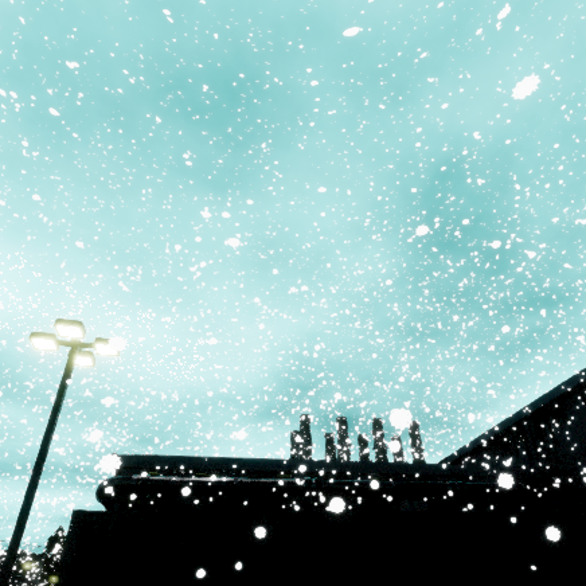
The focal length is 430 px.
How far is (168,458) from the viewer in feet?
83.2

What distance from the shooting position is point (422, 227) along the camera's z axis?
5.07 metres

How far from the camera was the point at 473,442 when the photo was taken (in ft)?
127

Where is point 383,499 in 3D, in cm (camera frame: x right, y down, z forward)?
(602, 1369, 2663)

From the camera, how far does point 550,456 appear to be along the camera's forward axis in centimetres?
3058

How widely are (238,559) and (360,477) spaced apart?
2072 centimetres

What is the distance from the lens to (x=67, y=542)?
26.8ft

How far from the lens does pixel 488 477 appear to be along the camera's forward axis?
28842 millimetres

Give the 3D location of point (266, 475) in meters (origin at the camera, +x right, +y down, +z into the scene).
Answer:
(-1.64, 11.77, 26.70)

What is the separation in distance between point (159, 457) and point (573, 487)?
28619 millimetres

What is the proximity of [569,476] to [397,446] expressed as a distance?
106 ft

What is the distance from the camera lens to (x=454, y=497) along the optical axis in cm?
2657

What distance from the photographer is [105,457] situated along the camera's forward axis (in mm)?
3094

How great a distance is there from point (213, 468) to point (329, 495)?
24.1 feet

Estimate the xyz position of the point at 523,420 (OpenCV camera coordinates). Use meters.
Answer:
(19.19, 10.57, 33.14)

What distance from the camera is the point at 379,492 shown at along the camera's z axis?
2574 centimetres

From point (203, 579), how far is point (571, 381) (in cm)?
2996
